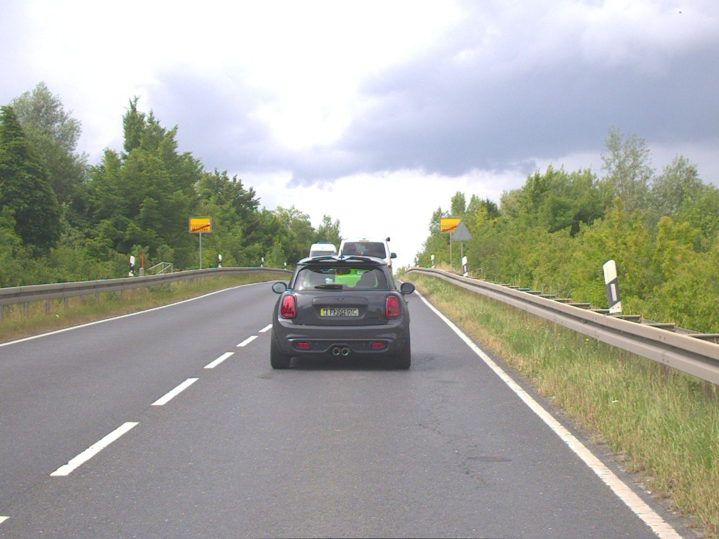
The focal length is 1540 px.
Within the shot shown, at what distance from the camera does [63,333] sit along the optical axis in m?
26.7

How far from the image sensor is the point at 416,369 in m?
18.6

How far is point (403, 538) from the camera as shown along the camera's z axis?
8098 millimetres

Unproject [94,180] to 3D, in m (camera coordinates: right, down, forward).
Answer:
(-13.57, -4.53, 78.95)

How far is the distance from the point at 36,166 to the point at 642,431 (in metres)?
37.6

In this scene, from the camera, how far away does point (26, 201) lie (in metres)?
46.5

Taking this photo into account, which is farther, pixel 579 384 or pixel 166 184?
pixel 166 184

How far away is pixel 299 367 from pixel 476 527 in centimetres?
1037

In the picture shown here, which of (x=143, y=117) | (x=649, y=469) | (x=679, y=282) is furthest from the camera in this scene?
(x=143, y=117)

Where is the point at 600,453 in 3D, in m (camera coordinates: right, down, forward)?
(1.78, 1.35, 11.36)

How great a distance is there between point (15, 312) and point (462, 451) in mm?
18855

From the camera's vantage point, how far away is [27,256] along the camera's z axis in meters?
40.6

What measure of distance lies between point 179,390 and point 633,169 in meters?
56.4

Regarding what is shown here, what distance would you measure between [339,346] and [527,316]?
10435mm

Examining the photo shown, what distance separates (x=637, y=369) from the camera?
1588cm

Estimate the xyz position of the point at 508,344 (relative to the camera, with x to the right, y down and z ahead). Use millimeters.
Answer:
(2211, 1108, 22775)

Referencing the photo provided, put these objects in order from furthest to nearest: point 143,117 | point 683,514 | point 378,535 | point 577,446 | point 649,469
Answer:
point 143,117 > point 577,446 > point 649,469 > point 683,514 > point 378,535

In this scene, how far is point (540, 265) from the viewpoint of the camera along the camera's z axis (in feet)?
144

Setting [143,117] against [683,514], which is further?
[143,117]

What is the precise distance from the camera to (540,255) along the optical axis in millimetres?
44755

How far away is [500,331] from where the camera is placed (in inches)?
1007

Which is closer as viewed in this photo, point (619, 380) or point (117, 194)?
point (619, 380)

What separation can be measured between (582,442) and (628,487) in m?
2.20
